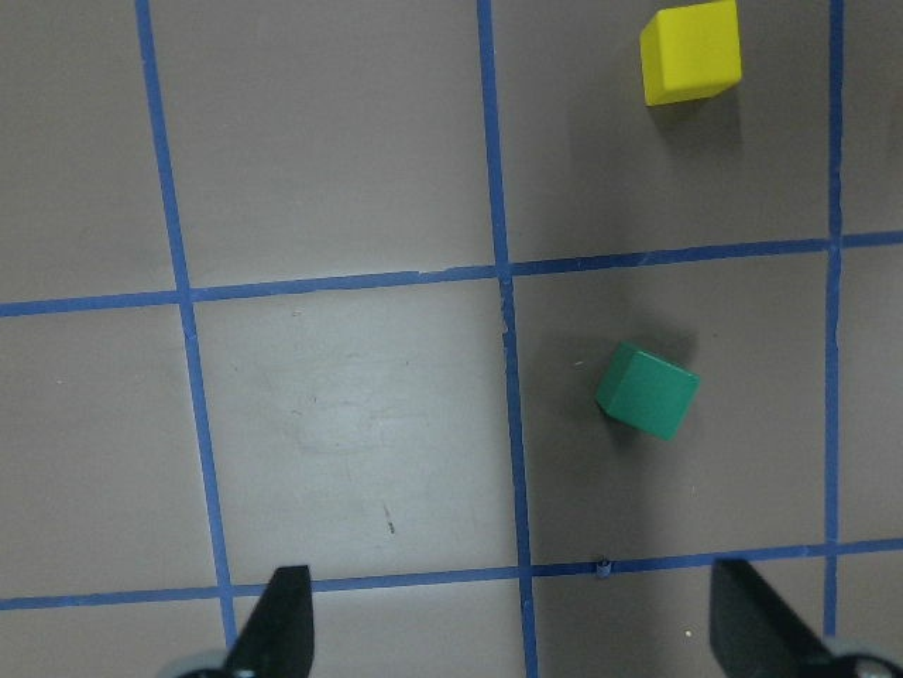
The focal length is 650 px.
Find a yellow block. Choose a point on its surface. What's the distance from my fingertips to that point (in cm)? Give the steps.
Where the fingertips would meet: pixel (506, 576), depth ≈ 16.0 cm
Yellow block: pixel (687, 43), depth ≈ 41.2 cm
Ahead = object depth - fingertip depth = 41.2 - 16.0 = 25.2 cm
Right of the fingertips ≈ 13.4 cm
Down from the fingertips ≈ -24.6 cm
Distance = √(ahead² + right² + down²) = √(25.2² + 13.4² + (-24.6)²) = 37.7 cm
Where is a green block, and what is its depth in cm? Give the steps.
Position in the image: (644, 391)
Edges: (605, 373), (686, 410)
Size in the image = √((686 - 605)² + (410 - 373)²) = 89 px
Physical size ≈ 6.1 cm
Depth = focal length · physical size / size in the image = 650 · 6.1 / 89 = 44.6 cm
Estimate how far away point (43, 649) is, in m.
0.539
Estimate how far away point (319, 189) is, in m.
0.479
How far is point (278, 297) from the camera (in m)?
0.491
